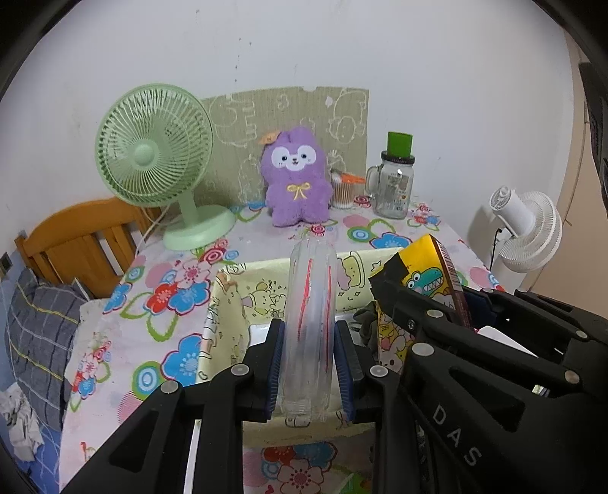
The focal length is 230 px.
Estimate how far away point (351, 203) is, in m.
0.525
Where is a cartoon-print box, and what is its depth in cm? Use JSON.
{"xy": [425, 263], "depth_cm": 10.9}
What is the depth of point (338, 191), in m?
0.497
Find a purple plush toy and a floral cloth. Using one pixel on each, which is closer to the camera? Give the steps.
Purple plush toy: at (292, 167), depth: about 43.0 cm
Floral cloth: at (157, 319), depth: about 28.9 cm
Depths: 28.9 < 43.0
Closer to the camera: floral cloth
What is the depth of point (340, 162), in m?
0.533
